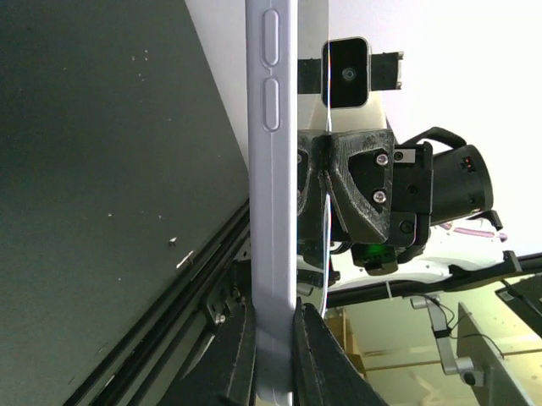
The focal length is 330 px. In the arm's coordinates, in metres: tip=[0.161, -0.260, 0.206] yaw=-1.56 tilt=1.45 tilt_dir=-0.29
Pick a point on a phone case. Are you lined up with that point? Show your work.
Phone case: pixel (272, 20)
Where the gripper would land if lowered vertically: left of the image
Error right in the image ~ -0.063 m (as if seen from straight overhead; perspective puts the point's pixel right of the landing spot)
Error up in the image ~ 0.037 m
Image right, in the arm's axes = (cos(yaw), sin(yaw)) = (cos(-1.56), sin(-1.56)) = (0.011, -1.000)
Image up, in the arm's axes = (-sin(yaw), cos(yaw)) = (1.000, 0.011)
Move = error right * image right + error up * image up = -0.063 * (0.011, -1.000) + 0.037 * (1.000, 0.011) = (0.036, 0.063) m
New position = tip + move = (0.161, -0.260) + (0.036, 0.063) = (0.197, -0.197) m
Length of the move = sqrt(0.036**2 + 0.063**2) = 0.073 m
Lined up (within 0.02 m)? 0.073 >= 0.02, so no
